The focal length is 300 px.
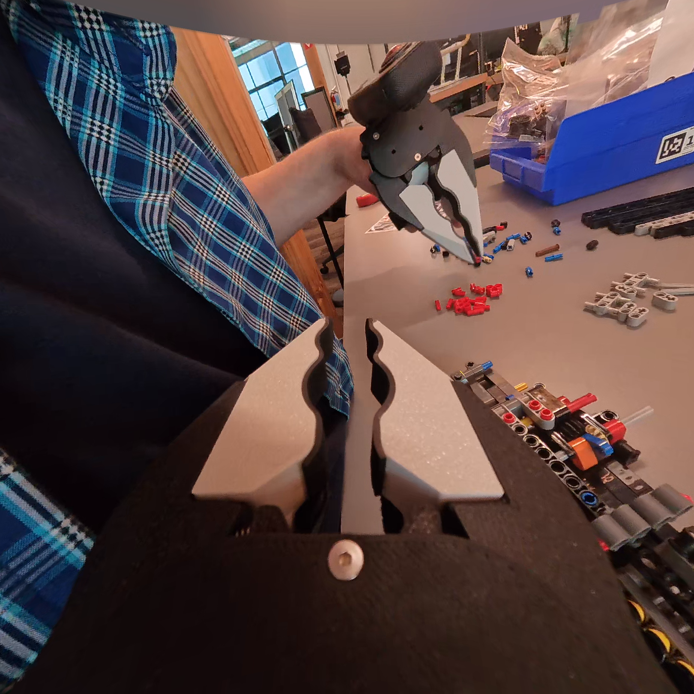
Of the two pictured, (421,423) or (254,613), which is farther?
(421,423)

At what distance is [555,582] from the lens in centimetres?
4.9

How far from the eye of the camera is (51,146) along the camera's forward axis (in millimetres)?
145

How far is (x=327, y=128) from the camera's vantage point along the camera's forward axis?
8.122ft

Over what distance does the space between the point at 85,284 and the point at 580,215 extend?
1.616 ft

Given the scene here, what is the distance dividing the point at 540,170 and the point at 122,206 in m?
0.463

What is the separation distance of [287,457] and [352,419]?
18.1 cm

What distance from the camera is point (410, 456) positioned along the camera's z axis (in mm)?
71

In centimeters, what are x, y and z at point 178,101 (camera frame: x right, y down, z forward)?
(-12.0, -17.4, 21.9)

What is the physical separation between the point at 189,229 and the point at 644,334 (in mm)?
321

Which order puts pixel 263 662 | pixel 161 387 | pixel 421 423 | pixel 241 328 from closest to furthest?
1. pixel 263 662
2. pixel 421 423
3. pixel 161 387
4. pixel 241 328

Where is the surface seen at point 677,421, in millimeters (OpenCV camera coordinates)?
(187, 42, 168)

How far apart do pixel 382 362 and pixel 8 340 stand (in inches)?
5.70

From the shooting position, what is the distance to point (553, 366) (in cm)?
22.3

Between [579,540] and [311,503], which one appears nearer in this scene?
[579,540]

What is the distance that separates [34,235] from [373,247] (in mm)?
447

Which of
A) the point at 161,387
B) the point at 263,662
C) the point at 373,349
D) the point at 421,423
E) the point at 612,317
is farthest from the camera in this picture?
the point at 612,317

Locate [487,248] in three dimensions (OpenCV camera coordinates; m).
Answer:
(0.181, -0.126, 0.389)

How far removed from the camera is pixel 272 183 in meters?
0.364

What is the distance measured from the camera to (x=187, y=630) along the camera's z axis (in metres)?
0.042

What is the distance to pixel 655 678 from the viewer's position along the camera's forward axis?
0.040 meters

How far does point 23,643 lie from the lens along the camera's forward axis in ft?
0.349

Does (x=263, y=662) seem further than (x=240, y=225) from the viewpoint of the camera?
No
